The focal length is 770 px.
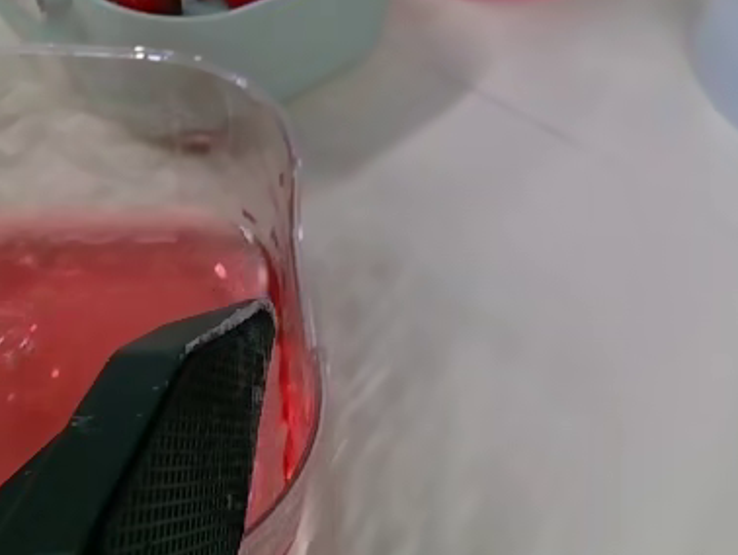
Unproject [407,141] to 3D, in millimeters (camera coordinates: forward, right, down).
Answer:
(323, 17, -57)

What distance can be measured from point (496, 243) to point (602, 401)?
0.242ft

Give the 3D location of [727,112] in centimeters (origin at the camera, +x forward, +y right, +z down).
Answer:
(36.2, 17.9, -8.3)

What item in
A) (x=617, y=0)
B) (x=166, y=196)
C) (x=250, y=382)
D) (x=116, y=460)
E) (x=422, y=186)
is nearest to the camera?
(x=116, y=460)

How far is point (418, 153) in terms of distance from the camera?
1.048 ft

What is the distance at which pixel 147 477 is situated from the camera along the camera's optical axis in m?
0.066

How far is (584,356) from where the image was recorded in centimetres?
26.5

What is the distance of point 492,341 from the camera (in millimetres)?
264

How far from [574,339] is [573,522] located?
67mm

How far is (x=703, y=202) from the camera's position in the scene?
32.4 cm

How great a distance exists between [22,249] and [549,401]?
0.174 meters

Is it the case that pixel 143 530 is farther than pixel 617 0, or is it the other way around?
pixel 617 0

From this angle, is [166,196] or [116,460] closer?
[116,460]

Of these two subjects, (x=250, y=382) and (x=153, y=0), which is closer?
(x=250, y=382)

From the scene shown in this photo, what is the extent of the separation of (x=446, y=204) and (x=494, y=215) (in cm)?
2.0

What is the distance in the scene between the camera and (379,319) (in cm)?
26.4

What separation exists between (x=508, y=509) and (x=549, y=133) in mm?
177

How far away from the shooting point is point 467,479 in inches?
9.24

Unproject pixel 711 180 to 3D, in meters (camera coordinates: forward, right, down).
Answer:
(0.333, 0.157, -0.044)

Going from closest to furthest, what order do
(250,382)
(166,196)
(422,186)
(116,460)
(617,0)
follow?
(116,460) → (250,382) → (166,196) → (422,186) → (617,0)

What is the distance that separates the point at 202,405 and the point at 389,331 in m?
0.185

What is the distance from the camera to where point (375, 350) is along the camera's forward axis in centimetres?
25.7

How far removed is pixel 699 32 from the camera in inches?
14.66
